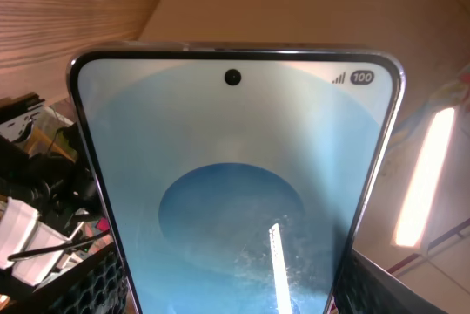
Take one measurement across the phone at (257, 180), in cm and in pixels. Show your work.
True size ≈ 7.2 cm
Endpoints: (97, 180), (373, 180)
Apparent size = 373 - 97 = 276 px
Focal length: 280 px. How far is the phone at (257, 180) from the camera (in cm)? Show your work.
Distance from the camera = focal length * true size / apparent size = 280 * 7.2 / 276 = 7.3 cm
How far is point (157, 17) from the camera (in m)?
0.808
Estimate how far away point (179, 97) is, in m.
0.063
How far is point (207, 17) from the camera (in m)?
0.790
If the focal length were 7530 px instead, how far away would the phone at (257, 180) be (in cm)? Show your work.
Distance from the camera = focal length * true size / apparent size = 7530 * 7.2 / 276 = 196.4 cm
